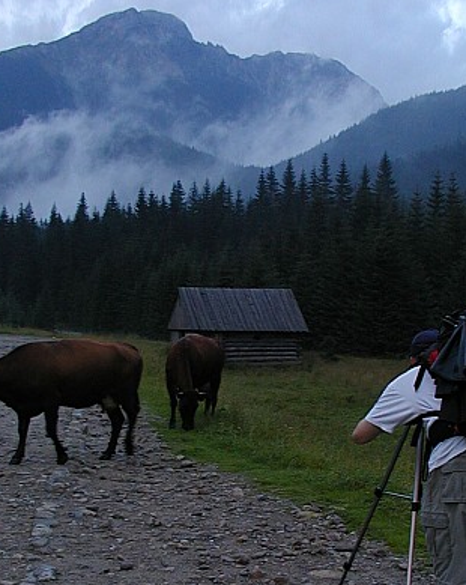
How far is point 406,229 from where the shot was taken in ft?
228

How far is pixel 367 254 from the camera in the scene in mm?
62114

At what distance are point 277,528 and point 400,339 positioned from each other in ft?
170

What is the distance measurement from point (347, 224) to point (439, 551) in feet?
236

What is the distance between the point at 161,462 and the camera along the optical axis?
12462mm

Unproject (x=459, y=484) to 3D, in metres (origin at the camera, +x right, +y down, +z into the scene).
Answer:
(1.19, 1.01, 4.30)

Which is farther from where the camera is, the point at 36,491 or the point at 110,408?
the point at 110,408

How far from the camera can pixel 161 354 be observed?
4410 centimetres

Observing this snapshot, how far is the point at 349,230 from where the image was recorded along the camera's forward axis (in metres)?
71.4

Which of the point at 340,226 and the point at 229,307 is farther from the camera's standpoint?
the point at 340,226

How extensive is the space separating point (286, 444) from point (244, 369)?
2838 centimetres

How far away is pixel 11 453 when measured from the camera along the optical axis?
12655 millimetres

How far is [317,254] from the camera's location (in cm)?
7159

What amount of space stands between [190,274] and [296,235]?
10788 mm

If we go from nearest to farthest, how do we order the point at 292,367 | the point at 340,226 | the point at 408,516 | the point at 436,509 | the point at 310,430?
the point at 436,509, the point at 408,516, the point at 310,430, the point at 292,367, the point at 340,226

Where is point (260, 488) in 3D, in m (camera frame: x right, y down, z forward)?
(0.35, 2.49, 10.54)

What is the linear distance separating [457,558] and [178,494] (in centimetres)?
625

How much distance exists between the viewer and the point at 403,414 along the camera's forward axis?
15.3ft

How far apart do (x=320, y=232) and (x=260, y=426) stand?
63908 millimetres

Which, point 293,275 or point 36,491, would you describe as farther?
point 293,275

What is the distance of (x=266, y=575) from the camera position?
22.9 ft

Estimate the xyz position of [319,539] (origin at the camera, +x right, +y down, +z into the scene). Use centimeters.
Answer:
(86, 244, 815)

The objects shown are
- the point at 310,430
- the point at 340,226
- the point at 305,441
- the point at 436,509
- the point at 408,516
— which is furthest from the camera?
the point at 340,226
